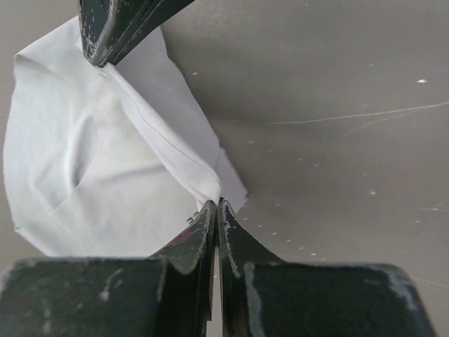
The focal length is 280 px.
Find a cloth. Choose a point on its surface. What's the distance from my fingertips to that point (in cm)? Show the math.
Where the fingertips would meet: pixel (217, 208), depth ≈ 14.9 cm
Cloth: pixel (114, 159), depth ≈ 24.3 cm
Ahead = object depth - fingertip depth = 24.3 - 14.9 = 9.4 cm
Right of the fingertips ≈ -9.4 cm
Down from the fingertips ≈ -3.0 cm
Straight-line distance = sqrt(ahead^2 + right^2 + down^2) = sqrt(9.4^2 + (-9.4)^2 + (-3.0)^2) = 13.6 cm
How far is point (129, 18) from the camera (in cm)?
10.4
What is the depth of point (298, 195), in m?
0.254
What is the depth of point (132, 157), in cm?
24.4
